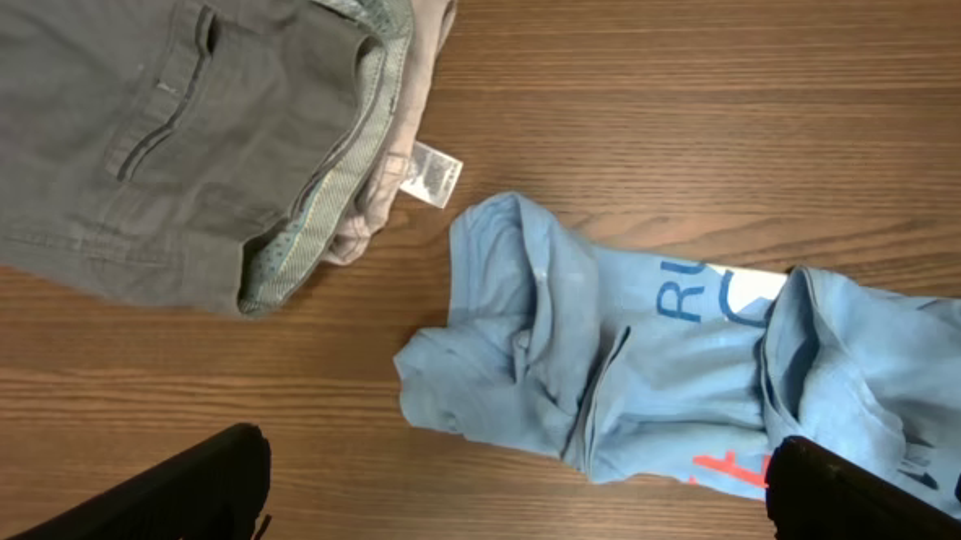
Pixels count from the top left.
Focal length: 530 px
Operator: To come at the small white tag at (434, 169) from its side facing the gripper, should you approach it from its right or left, in the camera's view?
Robot: right
Operator: Which sideways direction, left or right, would bring the gripper nearer to the small white tag at (434, 169) as the camera sees it?
Robot: left
